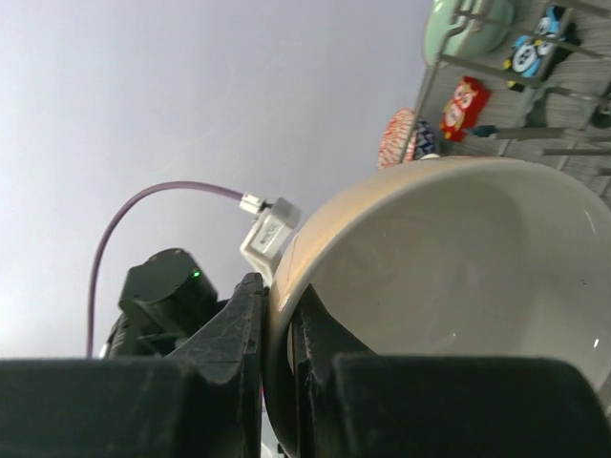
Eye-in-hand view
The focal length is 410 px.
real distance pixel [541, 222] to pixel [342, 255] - 2.7 inches
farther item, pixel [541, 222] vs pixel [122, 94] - pixel [122, 94]
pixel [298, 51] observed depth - 27.4 inches
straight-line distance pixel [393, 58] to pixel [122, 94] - 18.3 inches
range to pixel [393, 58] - 28.7 inches
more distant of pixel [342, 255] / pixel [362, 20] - pixel [362, 20]
